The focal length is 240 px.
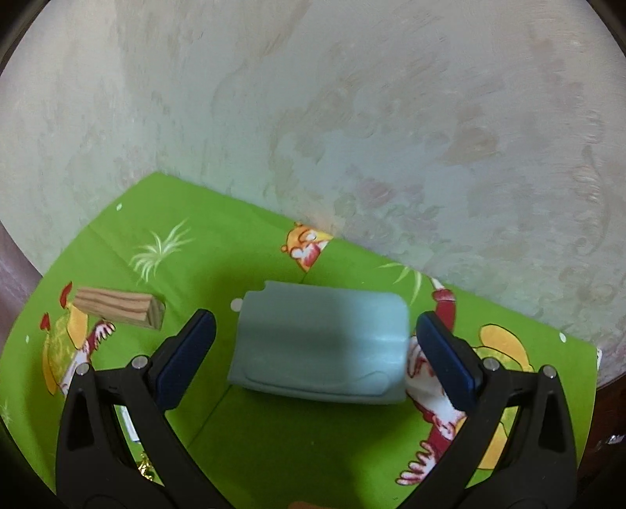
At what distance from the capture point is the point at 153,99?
0.638 feet

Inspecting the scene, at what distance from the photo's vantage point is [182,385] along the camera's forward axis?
66mm

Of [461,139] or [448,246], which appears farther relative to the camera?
[448,246]

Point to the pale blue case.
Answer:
[321,345]

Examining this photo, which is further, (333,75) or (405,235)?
(405,235)

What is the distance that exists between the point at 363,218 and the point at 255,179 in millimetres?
100

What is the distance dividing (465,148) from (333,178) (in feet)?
0.309

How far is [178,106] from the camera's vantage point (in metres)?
0.189

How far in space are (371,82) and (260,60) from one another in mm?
79

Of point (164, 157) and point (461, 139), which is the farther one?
point (164, 157)

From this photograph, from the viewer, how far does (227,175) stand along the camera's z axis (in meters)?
0.219

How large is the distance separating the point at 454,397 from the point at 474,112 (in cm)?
13.2

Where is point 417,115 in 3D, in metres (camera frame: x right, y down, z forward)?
(0.057, -0.072, 0.111)

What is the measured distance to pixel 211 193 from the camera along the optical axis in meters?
0.215

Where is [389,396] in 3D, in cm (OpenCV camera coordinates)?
(3.5, 7.0, 9.2)

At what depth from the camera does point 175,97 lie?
0.181 meters

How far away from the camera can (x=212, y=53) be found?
0.131 meters

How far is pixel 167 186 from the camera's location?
22.2 cm
